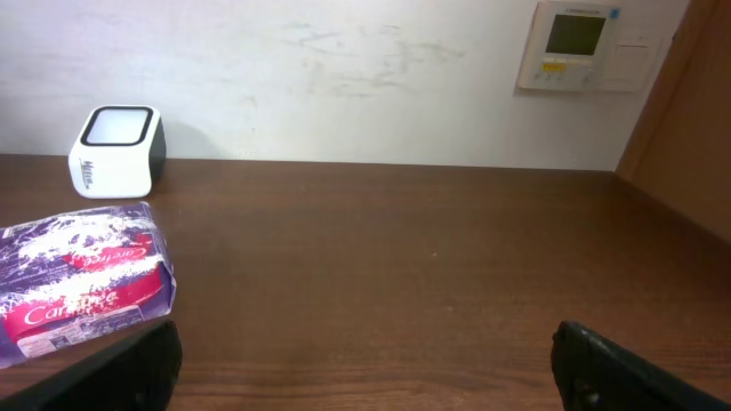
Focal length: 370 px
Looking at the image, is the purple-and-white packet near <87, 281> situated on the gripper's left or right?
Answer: left
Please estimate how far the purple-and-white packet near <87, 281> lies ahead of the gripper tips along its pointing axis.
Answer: 138 millimeters
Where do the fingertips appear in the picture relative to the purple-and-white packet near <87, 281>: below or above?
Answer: below
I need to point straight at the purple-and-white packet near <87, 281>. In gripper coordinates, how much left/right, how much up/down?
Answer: left: 194 millimeters, down: 85 millimeters
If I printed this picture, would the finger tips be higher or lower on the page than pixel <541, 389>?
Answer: higher
